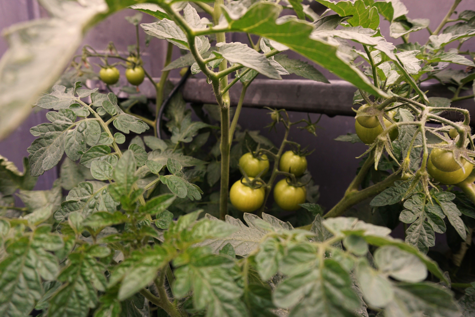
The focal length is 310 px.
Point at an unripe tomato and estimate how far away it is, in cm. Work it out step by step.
Location: (374, 131)
Edge pixels: (356, 133), (397, 128)
Span in the image = √((397 - 356)² + (133 - 128)²) = 41 px
True span ≈ 3.9 cm
Depth = focal length × true span / span in the image = 310 × 3.9 / 41 = 29.5 cm
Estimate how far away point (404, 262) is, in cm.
17.9
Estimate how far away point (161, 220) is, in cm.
23.7
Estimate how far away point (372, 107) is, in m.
0.27
